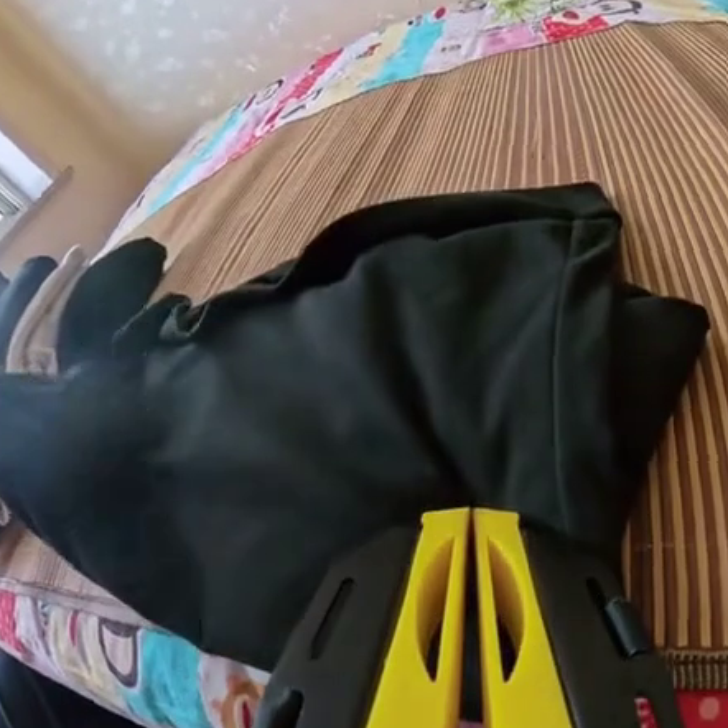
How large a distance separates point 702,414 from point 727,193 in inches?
6.64

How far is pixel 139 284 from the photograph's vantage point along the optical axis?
1.976 feet

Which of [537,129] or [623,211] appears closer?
[623,211]

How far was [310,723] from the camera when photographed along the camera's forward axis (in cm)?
5.6

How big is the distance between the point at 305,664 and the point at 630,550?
0.398ft

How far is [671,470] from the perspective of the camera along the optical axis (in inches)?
5.58

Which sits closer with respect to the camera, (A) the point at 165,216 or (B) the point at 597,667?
(B) the point at 597,667

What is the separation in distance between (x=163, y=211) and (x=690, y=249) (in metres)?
1.00

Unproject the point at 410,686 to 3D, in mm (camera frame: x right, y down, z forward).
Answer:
(6, 51, 61)

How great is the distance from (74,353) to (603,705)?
0.61 metres

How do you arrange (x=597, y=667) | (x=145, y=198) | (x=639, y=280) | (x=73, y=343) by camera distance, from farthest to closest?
(x=145, y=198), (x=73, y=343), (x=639, y=280), (x=597, y=667)

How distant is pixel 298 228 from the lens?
46.8 centimetres

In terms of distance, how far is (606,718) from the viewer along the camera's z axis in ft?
0.16

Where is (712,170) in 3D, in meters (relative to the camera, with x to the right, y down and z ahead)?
(0.208, -0.146, 0.243)

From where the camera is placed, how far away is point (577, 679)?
0.06m

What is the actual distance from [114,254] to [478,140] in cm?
47.3

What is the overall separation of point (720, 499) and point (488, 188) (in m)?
0.28

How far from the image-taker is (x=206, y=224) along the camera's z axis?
67.0 centimetres

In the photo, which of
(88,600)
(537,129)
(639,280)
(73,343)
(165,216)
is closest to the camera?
(639,280)

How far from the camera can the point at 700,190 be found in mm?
237

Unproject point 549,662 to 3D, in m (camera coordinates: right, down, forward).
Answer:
(0.030, 0.048, 0.061)

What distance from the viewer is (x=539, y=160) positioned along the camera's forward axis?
0.34 meters
